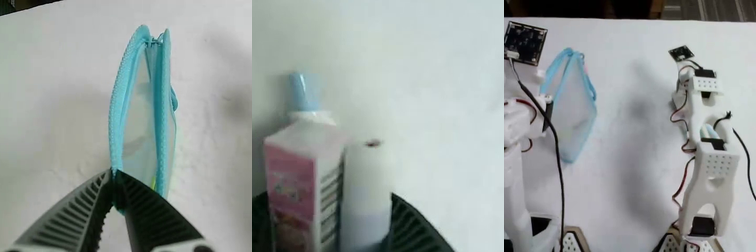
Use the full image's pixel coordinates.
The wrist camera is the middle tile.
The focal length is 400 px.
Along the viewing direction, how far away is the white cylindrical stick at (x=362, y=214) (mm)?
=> roughly 105 millimeters
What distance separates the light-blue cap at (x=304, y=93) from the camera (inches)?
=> roughly 4.8 inches
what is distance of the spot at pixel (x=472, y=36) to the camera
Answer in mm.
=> roughly 124 millimeters
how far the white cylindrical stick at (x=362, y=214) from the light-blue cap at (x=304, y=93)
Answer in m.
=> roughly 0.041 meters
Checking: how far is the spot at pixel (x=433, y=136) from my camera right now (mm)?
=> roughly 131 millimeters
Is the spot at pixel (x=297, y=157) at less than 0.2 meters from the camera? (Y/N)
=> Y
